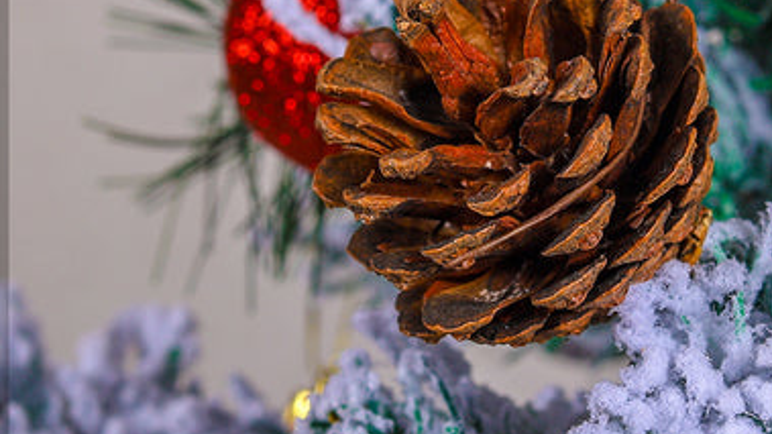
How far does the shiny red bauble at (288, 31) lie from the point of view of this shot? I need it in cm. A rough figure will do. about 23 cm
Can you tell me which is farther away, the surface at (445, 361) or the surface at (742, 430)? the surface at (445, 361)
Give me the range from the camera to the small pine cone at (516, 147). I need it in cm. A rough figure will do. about 19 cm
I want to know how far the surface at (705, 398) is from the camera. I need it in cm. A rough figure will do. about 19 cm
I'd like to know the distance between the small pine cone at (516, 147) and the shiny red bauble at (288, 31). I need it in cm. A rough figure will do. about 5 cm
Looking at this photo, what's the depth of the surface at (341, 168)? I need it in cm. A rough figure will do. about 20 cm
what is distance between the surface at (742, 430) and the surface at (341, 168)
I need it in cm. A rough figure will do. about 6 cm
